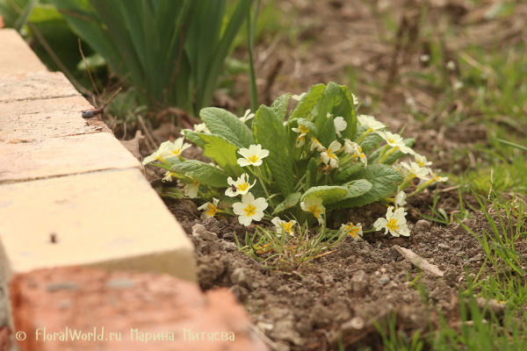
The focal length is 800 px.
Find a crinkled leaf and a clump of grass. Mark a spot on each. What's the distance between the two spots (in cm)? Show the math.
Crinkled leaf: pixel (276, 147), depth ~ 72.4 cm
Clump of grass: pixel (290, 246), depth ~ 68.9 cm
Gap in the image plane ~ 8.6 cm
Depth gap = 72.4 - 68.9 = 3.5 cm
Straight-line distance = sqrt(gap in the image plane**2 + depth gap**2) = sqrt(8.6**2 + 3.5**2) = 9.3 cm
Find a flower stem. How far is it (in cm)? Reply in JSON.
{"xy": [263, 185], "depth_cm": 71.1}
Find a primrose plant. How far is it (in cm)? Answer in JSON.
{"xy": [296, 164], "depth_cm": 76.4}
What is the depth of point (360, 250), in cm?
71.4
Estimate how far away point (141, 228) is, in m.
0.586
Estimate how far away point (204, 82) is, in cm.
95.8
